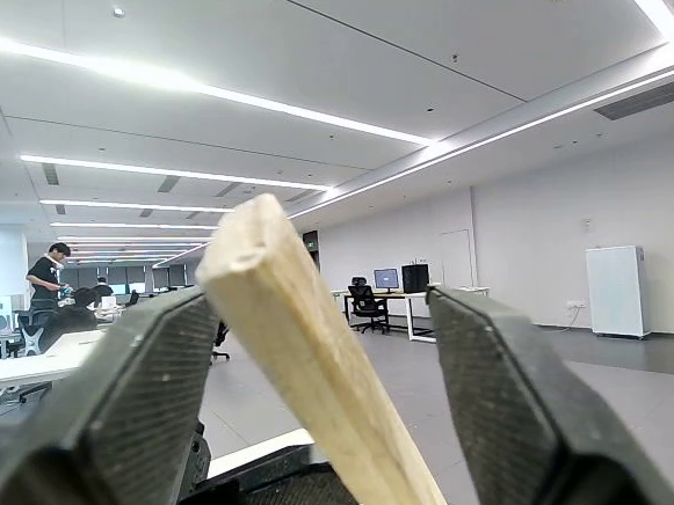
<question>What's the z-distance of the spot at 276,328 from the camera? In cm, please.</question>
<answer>7.6 cm.</answer>
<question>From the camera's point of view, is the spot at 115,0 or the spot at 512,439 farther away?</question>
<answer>The spot at 115,0.</answer>
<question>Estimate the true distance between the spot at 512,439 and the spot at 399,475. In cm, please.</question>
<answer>5.0 cm.</answer>
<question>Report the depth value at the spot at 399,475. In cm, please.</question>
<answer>10.2 cm.</answer>
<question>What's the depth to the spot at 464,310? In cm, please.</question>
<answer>8.2 cm.</answer>
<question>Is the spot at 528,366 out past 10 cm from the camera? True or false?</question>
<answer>False.</answer>
